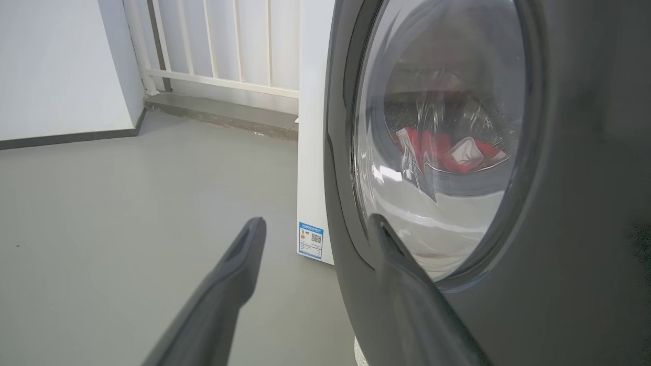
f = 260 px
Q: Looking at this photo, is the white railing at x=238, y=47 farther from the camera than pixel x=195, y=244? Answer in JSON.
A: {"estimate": true}
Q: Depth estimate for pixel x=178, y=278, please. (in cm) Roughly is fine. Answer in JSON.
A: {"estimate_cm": 58}
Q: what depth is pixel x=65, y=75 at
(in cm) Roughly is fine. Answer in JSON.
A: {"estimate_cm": 96}
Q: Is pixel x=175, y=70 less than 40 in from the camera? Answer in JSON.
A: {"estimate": false}
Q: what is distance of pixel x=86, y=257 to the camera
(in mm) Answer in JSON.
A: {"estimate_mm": 604}
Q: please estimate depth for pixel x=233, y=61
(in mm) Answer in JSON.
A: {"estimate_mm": 1192}
